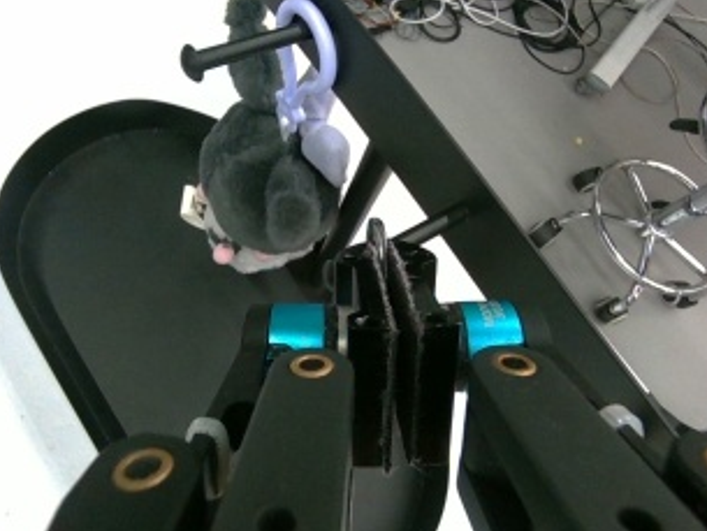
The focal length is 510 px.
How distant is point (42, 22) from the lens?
0.324m

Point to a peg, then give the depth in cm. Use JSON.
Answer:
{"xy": [232, 49], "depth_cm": 12.6}

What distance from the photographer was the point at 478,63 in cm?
134.8

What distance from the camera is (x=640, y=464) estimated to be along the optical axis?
0.178ft

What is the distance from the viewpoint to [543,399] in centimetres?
6.5

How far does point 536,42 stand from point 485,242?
151.4cm

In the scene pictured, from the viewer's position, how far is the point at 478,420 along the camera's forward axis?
2.82 inches

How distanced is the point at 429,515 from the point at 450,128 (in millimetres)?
1124

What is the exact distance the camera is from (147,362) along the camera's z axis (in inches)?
10.49

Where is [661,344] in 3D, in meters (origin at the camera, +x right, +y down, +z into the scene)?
(0.710, 0.182, 1.191)

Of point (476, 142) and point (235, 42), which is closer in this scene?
point (235, 42)

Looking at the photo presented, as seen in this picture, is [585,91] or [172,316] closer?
[172,316]

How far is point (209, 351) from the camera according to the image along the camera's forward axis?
10.93 inches

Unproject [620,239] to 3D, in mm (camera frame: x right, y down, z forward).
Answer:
(628, -61, 1216)

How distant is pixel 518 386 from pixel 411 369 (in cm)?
2.0

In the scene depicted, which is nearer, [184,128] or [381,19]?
[184,128]

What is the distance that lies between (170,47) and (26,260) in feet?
0.571

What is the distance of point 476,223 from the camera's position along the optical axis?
129 mm
